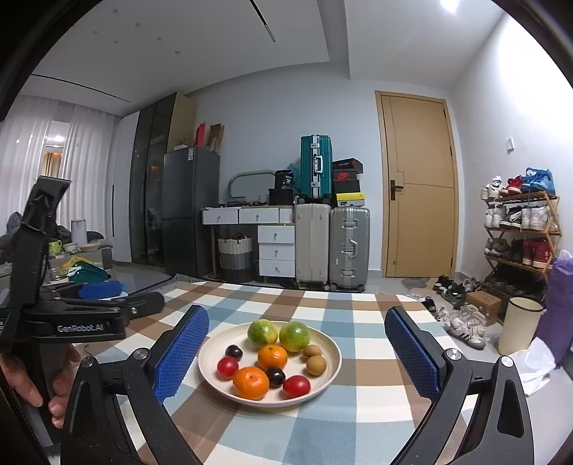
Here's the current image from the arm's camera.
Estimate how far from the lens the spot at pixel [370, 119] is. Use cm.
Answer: roughly 216 centimeters
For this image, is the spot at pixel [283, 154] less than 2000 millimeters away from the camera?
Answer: no
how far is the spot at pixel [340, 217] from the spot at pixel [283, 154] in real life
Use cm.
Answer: roughly 103 centimeters
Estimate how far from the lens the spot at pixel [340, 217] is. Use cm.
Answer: roughly 203 centimeters
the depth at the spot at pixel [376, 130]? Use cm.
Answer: roughly 217 centimeters
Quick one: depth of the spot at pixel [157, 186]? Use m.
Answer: roughly 2.42 meters
